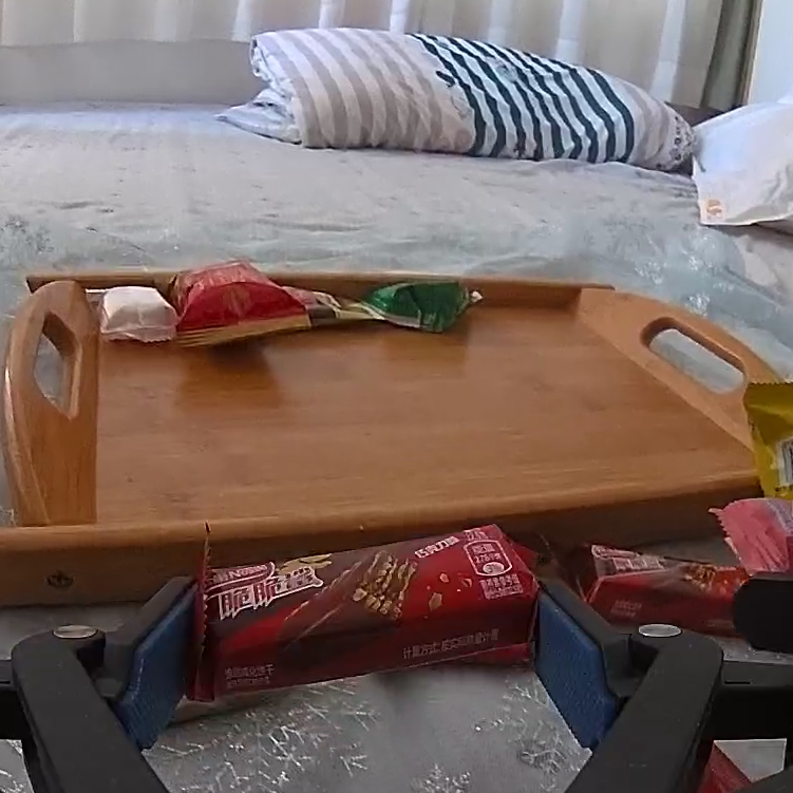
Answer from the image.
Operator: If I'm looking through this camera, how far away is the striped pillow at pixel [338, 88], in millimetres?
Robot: 1194 millimetres.
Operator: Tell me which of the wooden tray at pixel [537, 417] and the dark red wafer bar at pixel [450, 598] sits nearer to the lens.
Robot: The dark red wafer bar.
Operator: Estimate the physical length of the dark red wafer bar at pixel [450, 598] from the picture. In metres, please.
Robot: 0.063 metres.
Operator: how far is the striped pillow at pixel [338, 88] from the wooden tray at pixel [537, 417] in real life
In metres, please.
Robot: 0.992 metres.
